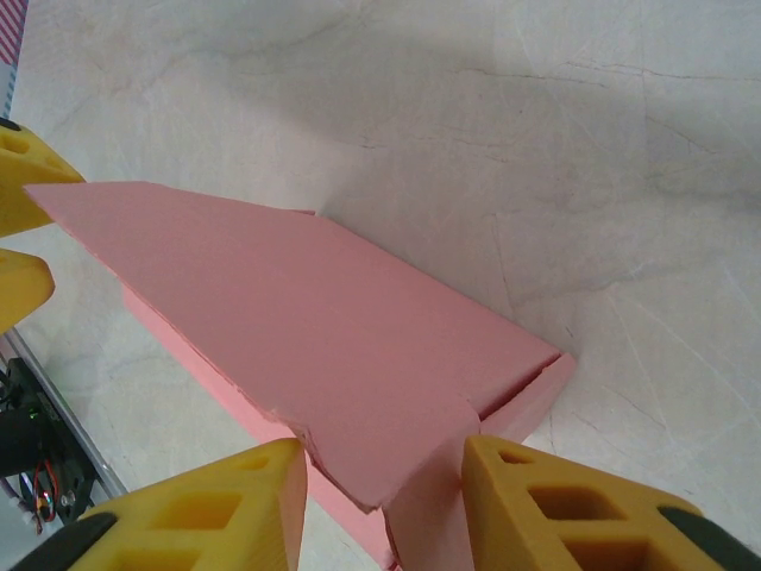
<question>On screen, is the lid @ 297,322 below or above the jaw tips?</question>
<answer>above</answer>
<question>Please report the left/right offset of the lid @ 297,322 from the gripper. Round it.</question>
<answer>left by 0.02 m</answer>
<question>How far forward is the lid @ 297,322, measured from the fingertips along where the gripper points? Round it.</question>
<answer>0.04 m</answer>
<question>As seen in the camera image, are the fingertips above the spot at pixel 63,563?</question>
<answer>yes</answer>
